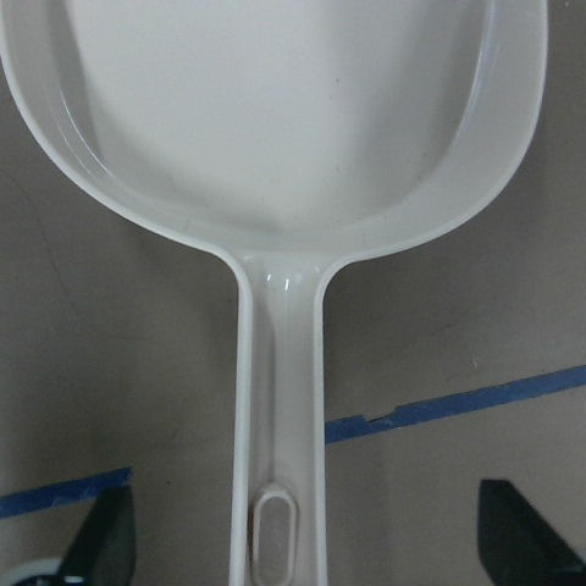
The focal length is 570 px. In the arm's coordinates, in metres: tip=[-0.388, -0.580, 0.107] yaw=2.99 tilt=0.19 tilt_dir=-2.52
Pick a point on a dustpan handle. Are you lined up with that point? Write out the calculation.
Dustpan handle: at (278, 403)
Spot straight below the gripper: (281, 465)
Offset right in the picture: about 0.000 m
Offset up in the picture: about 0.020 m
Picture right, in the arm's axes = (cos(yaw), sin(yaw)) = (cos(2.99), sin(2.99)) = (-0.989, 0.151)
Picture up, in the arm's axes = (-sin(yaw), cos(yaw)) = (-0.151, -0.989)
Move = offset right * picture right + offset up * picture up = 0.000 * (-0.989, 0.151) + 0.020 * (-0.151, -0.989) = (-0.003, -0.020) m
Target = tip + move = (-0.388, -0.580) + (-0.003, -0.020) = (-0.391, -0.600) m
Length of the move = sqrt((-0.003)^2 + (-0.020)^2) = 0.02022 m
Lined up (within 0.02 m)? 0.02022 >= 0.02, so no
